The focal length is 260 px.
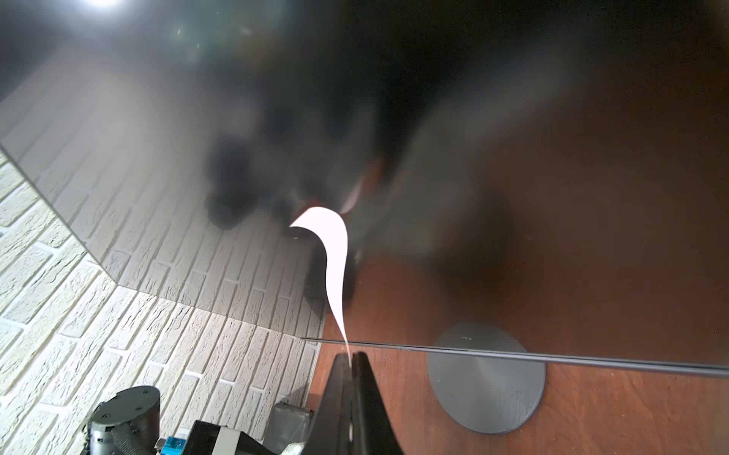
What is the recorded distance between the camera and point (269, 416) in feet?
2.384

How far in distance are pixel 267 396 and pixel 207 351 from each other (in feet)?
0.716

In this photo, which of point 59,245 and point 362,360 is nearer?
point 362,360

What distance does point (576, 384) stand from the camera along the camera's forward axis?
0.312 m

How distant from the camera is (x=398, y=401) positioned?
512 mm

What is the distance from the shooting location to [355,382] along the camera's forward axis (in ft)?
0.250

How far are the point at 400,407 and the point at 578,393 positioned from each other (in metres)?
0.303

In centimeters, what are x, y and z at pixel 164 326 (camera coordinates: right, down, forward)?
(-50.0, 25.6, 68.1)

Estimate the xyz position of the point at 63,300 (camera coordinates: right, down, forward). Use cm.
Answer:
(-67.5, 16.8, 59.5)

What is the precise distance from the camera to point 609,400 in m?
0.285

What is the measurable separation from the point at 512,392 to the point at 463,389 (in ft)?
0.260

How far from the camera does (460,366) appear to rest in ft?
1.433

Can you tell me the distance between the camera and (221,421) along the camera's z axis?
688mm

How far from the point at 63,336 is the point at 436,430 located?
2.672 feet

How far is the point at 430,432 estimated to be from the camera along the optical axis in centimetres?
43.4

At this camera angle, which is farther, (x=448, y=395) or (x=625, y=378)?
(x=448, y=395)

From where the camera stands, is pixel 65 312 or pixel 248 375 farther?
pixel 248 375
